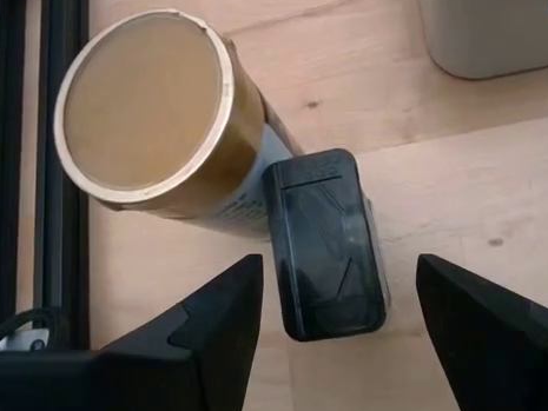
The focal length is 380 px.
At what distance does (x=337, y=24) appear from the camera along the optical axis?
21.7 centimetres

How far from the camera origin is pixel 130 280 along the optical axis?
229 mm

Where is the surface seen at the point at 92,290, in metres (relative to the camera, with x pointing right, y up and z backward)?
(-0.108, -0.051, -0.236)

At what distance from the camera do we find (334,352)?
0.609 feet

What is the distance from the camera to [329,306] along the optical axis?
110 millimetres

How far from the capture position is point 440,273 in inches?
3.34

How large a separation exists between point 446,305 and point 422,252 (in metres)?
0.104

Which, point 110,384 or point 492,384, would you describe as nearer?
point 110,384

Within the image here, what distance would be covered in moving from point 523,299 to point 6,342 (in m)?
0.246

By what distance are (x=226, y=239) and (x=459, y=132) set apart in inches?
5.30

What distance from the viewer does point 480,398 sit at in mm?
71

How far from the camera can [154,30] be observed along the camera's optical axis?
113 mm

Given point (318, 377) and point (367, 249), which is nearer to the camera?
point (367, 249)

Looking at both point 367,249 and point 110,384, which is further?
point 367,249

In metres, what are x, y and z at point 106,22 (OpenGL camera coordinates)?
(-0.116, 0.127, -0.272)

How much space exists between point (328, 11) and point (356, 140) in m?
0.082

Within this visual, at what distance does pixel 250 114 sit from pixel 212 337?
0.066 meters

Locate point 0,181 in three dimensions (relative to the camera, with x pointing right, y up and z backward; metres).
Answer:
(-0.175, 0.015, -0.256)

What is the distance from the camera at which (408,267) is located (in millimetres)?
182

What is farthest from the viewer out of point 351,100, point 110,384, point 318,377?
point 351,100

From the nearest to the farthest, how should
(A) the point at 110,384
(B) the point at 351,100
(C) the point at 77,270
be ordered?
(A) the point at 110,384, (B) the point at 351,100, (C) the point at 77,270

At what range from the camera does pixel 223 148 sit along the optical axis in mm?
103

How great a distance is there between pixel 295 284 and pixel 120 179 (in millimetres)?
58
